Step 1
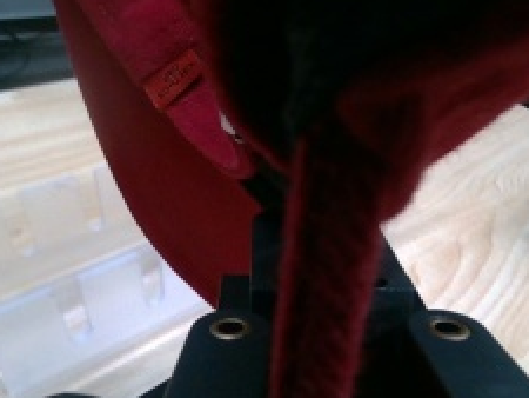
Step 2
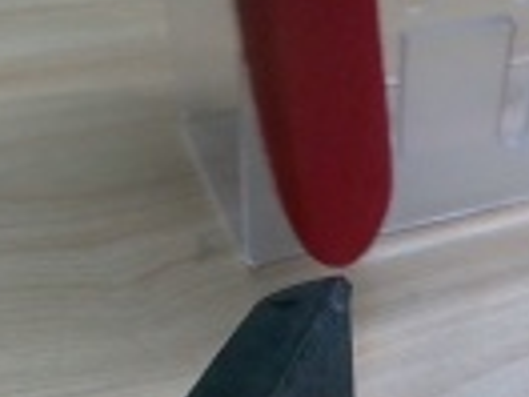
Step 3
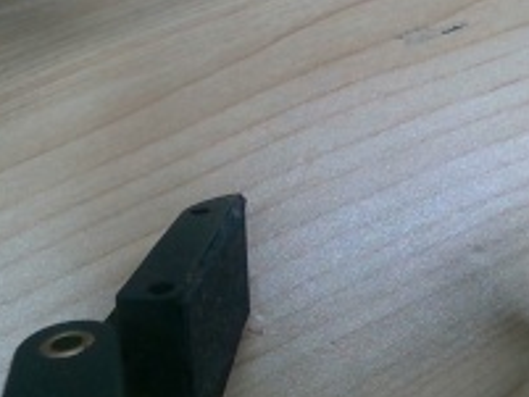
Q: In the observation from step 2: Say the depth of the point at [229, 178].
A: From the look of it, the point at [229, 178] is 25 cm from the camera.
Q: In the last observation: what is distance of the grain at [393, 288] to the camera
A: The distance from the camera to the grain at [393, 288] comes out to 11 cm.
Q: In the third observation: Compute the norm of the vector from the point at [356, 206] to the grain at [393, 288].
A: The segment joining the point at [356, 206] and the grain at [393, 288] has a length of 2 cm.
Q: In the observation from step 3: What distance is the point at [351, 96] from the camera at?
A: The distance between the lens and the point at [351, 96] is 13 cm.
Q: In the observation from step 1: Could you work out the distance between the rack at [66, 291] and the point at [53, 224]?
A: Measured in 3D, the distance from the rack at [66, 291] to the point at [53, 224] is 7 cm.
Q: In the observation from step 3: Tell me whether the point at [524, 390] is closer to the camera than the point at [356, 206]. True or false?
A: true
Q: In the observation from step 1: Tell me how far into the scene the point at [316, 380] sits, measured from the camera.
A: Along the camera's viewing axis, the point at [316, 380] is 6 cm out.
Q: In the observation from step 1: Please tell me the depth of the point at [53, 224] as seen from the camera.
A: Relative to the camera, the point at [53, 224] sits at a depth of 26 cm.
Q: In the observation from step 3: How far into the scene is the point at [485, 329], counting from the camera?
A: The point at [485, 329] sits 10 cm from the camera.
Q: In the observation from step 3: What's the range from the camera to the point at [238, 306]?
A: The point at [238, 306] sits 10 cm from the camera.
